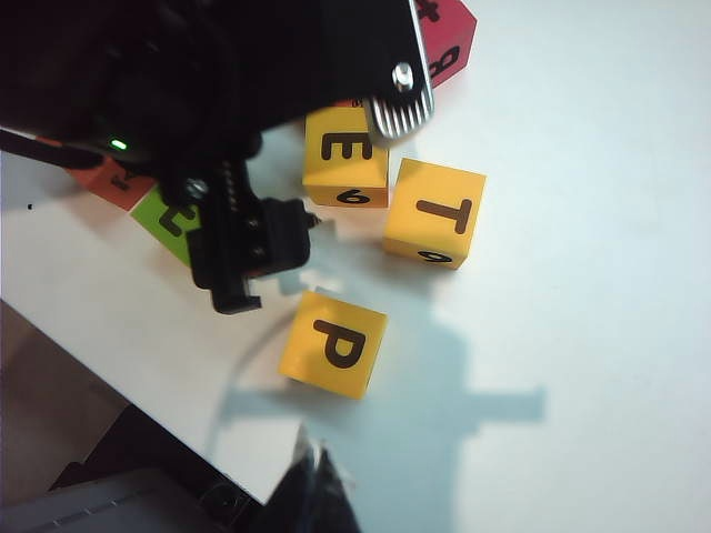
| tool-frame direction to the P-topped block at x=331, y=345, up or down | down |
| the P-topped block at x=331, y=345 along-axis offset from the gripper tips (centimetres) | 16 |
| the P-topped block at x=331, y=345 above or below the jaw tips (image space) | above |
